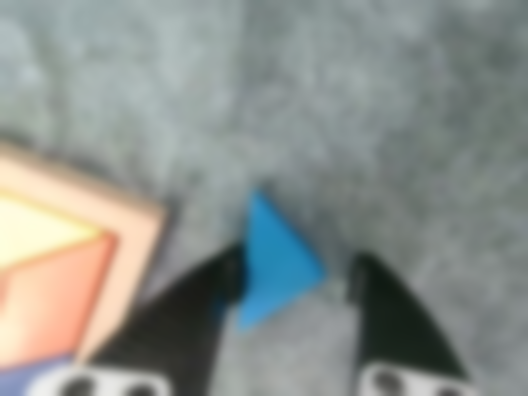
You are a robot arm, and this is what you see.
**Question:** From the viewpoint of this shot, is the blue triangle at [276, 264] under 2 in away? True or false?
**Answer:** False.

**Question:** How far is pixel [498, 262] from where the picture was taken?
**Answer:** 4.6 in.

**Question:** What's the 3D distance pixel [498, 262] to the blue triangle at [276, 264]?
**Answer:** 2.7 in.

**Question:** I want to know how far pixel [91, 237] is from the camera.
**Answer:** 4.1 in.

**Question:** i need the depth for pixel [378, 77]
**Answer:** 3.7 in.

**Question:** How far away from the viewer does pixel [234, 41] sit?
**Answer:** 3.6 in.

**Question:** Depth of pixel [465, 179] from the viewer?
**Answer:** 4.1 in.

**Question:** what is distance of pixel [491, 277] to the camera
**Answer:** 4.6 in.

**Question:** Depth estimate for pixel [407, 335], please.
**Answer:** 3.4 in.

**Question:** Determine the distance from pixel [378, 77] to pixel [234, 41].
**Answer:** 1.4 in.

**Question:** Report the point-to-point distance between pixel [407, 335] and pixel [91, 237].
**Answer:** 3.4 in.

